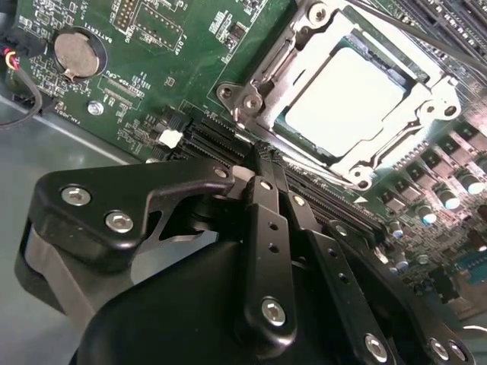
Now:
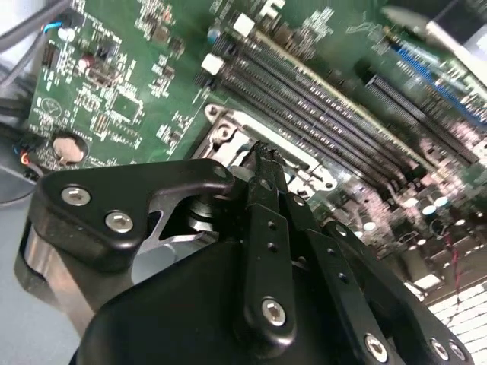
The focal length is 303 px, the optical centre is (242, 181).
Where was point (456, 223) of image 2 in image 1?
out of view
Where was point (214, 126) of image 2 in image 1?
[302, 7]
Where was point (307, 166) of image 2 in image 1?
[427, 78]
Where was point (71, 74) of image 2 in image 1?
out of view
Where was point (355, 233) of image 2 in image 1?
[474, 184]
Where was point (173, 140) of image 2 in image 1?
[233, 38]
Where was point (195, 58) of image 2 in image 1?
out of view
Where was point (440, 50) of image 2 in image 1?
out of view
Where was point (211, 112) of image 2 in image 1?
out of view
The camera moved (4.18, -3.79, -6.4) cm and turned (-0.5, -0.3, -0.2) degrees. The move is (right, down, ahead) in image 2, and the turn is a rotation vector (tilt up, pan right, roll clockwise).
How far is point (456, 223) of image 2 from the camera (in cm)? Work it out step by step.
Same point in image 1: out of view, so can't triangulate
Estimated depth ≈ 20.9 cm
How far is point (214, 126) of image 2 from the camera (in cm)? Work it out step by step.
Same point in image 1: (302, 7)
Lens distortion: small
With the camera's turn undone = (302, 7) rotated by (0.5, 0.3, 0.2) degrees = (305, 3)
Parallax in y = 3 - 126 = -123 px
Pixels from centre = 3 - 181 = -178 px
Depth = (focal length · move down - pixels from centre · move ahead) / parallax = (303 · (-3.79) - (-178) · (-6.4)) / (-123) = (-1148.37 - 1139.2) / (-123) = -2287.57 / (-123) = 18.6 cm
